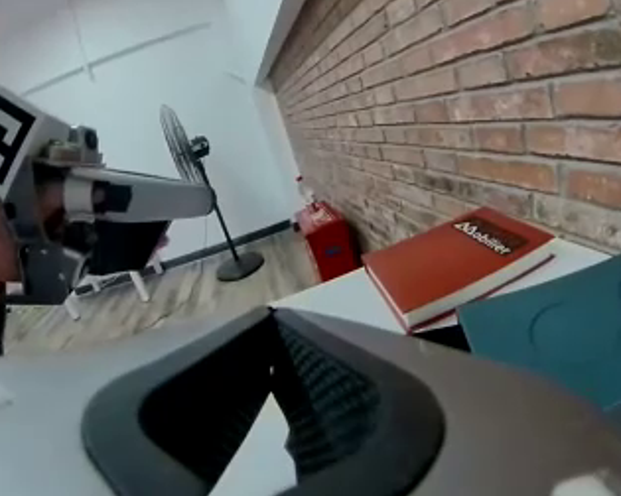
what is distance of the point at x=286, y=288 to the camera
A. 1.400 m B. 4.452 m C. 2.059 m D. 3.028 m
C
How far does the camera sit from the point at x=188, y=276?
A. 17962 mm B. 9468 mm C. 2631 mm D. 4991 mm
C
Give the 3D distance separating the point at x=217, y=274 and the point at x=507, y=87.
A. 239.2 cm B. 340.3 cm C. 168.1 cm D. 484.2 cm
A
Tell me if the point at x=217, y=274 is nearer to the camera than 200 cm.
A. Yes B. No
B
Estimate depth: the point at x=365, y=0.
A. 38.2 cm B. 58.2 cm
B
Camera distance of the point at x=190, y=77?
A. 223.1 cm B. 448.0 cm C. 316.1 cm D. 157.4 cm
A
